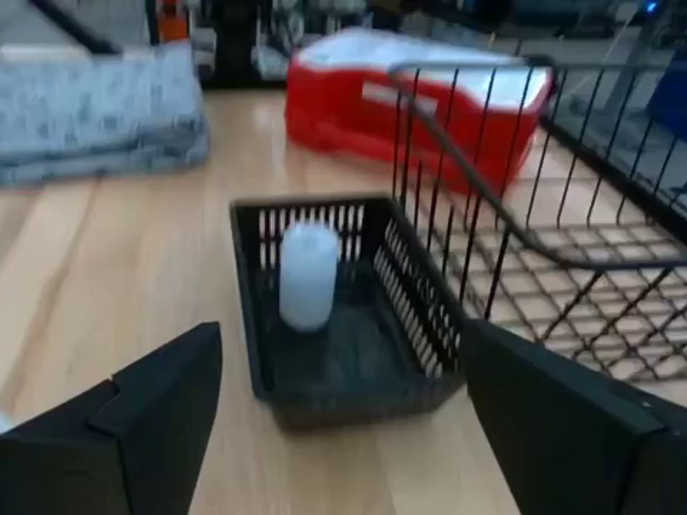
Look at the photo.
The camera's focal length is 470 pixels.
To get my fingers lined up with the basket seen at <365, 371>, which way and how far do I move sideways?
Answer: Estimate: 3.0 centimetres right.
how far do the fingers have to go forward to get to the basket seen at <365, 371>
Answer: About 13.8 centimetres along the axis.
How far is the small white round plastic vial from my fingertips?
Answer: Roughly 16.0 centimetres.
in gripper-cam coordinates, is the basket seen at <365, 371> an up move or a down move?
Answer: Nudge it down.
